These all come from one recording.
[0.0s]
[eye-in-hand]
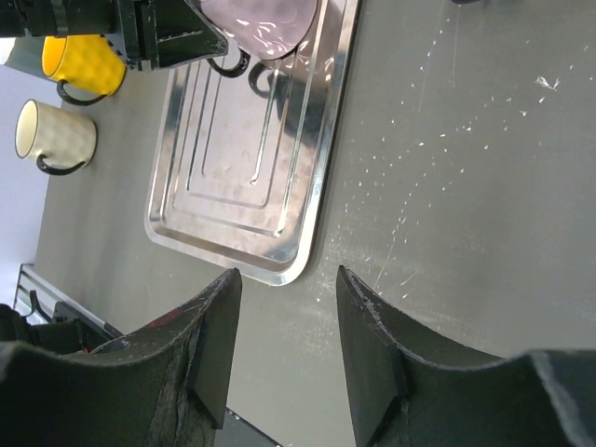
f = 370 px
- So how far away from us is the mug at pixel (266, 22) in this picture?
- about 0.317 m
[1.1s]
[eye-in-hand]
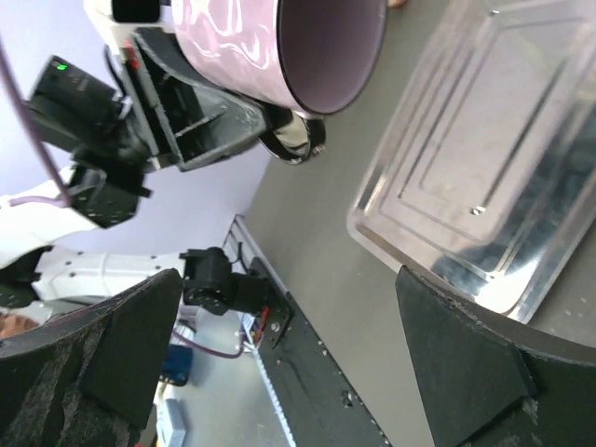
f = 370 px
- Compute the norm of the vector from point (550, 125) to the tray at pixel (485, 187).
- about 0.068 m
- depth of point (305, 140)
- about 0.224 m
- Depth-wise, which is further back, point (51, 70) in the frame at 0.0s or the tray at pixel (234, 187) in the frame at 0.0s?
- point (51, 70) in the frame at 0.0s
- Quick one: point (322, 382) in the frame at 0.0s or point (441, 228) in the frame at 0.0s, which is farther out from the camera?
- point (322, 382) in the frame at 0.0s
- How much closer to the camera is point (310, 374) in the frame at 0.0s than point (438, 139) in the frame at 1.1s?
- 0.084 m
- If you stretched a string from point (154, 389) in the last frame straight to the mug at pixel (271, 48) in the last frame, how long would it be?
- about 0.141 m
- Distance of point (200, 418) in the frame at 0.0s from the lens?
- about 0.083 m
